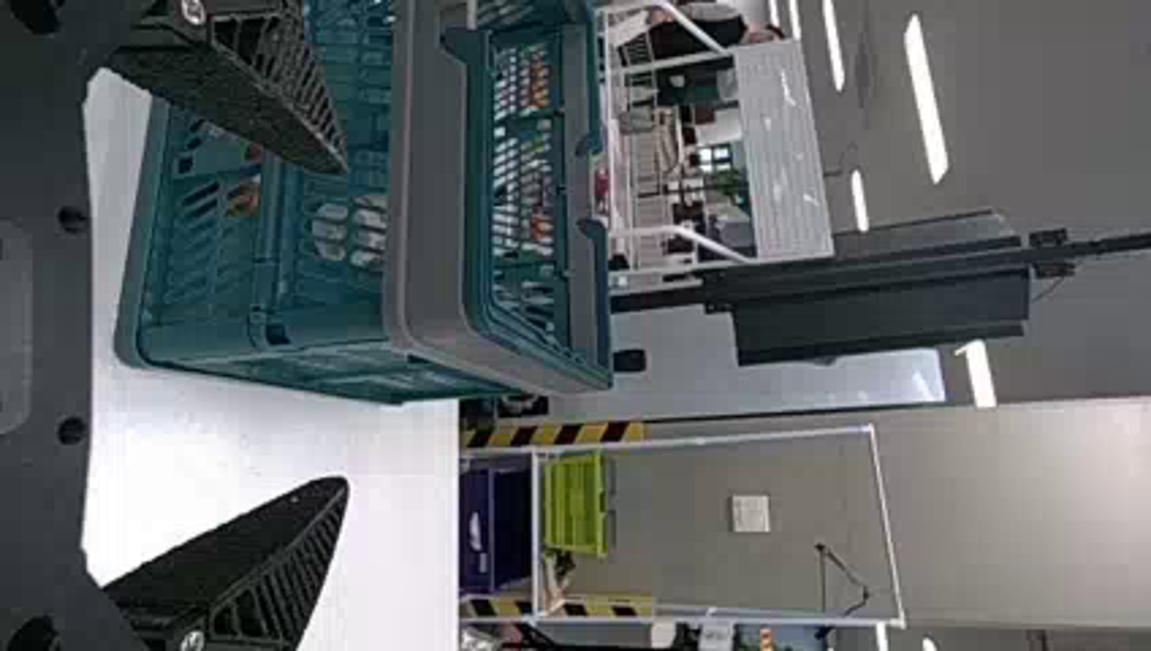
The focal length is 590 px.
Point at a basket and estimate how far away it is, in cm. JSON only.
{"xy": [574, 476], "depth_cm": 201.4}
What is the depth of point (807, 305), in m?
1.535
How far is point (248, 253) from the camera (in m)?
0.372
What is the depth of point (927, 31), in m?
4.303
